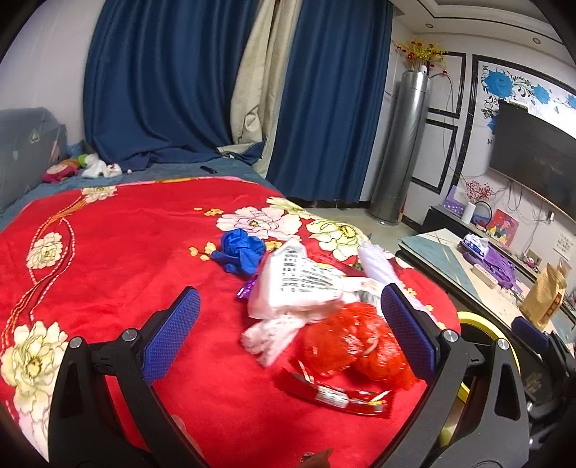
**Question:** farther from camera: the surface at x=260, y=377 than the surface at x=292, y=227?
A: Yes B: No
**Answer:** B

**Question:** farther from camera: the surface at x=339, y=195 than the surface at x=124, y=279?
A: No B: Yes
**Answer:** B

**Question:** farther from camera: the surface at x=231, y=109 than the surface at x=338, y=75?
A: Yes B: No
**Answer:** B

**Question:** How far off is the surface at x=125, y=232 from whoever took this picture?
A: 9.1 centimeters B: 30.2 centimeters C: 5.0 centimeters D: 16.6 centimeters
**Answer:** B

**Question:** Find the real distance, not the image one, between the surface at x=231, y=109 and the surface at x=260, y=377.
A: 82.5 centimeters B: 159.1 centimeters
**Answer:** B

